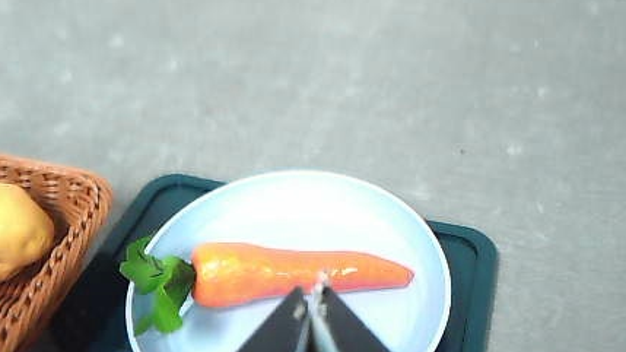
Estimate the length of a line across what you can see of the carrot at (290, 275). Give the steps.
Physical size ≈ 13.7 cm
Opposite edges: (194, 275), (413, 275)
Size in pixels = 413 - 194 = 219 px
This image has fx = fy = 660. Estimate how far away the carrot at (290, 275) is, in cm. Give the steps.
Distance from the camera = focal length * physical size / size in pixels = 660 * 13.7 / 219 = 41.3 cm
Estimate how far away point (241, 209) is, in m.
0.461
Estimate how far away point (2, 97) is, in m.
0.616
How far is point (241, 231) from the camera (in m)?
0.457
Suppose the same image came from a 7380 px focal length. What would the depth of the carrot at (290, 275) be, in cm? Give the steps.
Distance from the camera = focal length * physical size / size in pixels = 7380 * 13.7 / 219 = 461.7 cm
